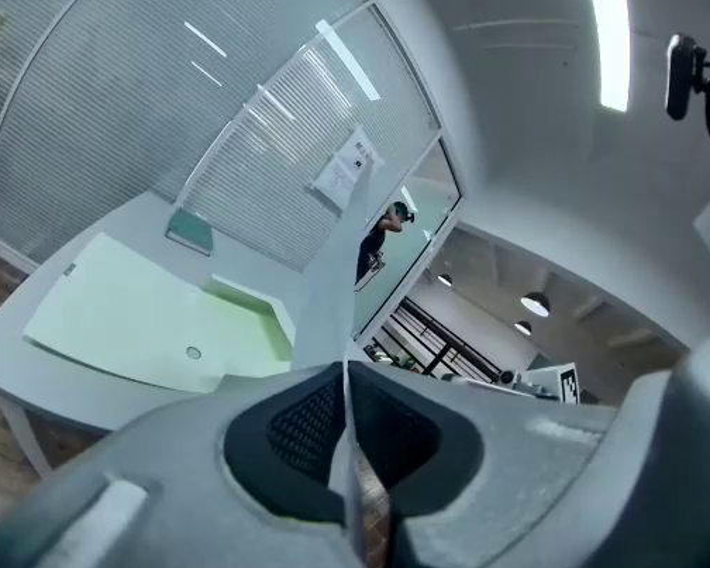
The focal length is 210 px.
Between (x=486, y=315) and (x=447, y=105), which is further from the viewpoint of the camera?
(x=486, y=315)

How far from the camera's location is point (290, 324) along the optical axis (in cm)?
56.9

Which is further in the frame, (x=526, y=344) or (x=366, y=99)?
(x=526, y=344)

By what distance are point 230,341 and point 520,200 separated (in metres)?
2.752

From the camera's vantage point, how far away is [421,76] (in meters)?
1.030

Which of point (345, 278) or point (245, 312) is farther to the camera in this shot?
point (245, 312)

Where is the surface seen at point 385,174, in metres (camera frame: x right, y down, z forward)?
(0.216, -0.763, 1.357)

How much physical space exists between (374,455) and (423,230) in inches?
89.10

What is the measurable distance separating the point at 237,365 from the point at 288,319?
0.219m

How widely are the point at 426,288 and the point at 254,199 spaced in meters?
5.546

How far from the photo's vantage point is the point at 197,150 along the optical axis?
2.313 feet

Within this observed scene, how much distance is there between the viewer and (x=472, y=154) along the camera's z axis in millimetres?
1801

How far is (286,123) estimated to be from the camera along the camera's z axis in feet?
2.799

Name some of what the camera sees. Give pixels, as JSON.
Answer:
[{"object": "sheet", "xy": [324, 300]}]

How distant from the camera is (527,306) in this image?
3053mm

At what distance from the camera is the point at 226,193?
0.880 m

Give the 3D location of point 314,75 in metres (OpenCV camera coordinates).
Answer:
(-0.201, -1.048, 0.770)

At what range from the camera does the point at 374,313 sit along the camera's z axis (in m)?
2.314
